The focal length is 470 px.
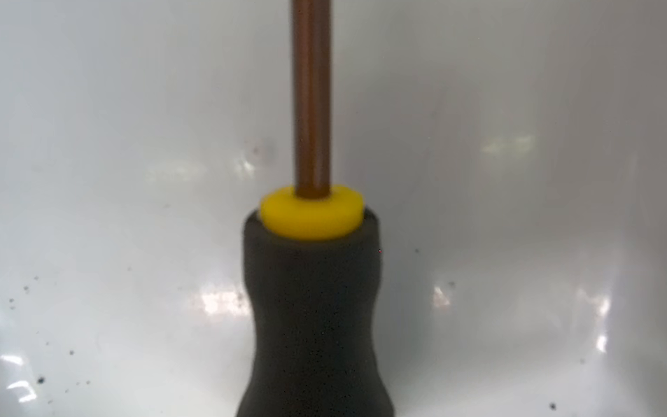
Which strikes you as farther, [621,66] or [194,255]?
[194,255]

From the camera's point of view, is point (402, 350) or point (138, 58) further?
point (402, 350)

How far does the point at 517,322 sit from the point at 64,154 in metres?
0.094

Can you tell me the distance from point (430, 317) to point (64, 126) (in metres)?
0.079

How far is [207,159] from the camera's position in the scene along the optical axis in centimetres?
8.7

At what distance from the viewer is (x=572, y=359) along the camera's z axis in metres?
0.100

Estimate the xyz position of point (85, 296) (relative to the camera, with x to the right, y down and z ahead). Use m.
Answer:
(-0.053, 0.018, 0.101)

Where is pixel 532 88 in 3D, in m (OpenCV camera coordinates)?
(0.032, -0.018, 0.077)

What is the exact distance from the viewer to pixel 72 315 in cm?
10.3

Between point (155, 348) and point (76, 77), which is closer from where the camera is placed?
point (76, 77)

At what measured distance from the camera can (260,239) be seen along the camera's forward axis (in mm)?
66

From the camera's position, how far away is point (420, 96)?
7.9 cm

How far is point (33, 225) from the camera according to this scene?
94 millimetres

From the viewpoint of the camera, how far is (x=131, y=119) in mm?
84

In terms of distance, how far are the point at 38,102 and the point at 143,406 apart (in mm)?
70

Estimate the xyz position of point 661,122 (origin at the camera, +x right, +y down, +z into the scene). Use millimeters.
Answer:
(53, -13, 76)

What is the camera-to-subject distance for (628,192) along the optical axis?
82mm

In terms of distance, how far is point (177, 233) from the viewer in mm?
94

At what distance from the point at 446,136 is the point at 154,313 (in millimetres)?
70

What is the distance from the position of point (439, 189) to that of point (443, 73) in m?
0.020

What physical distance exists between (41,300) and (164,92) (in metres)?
0.054
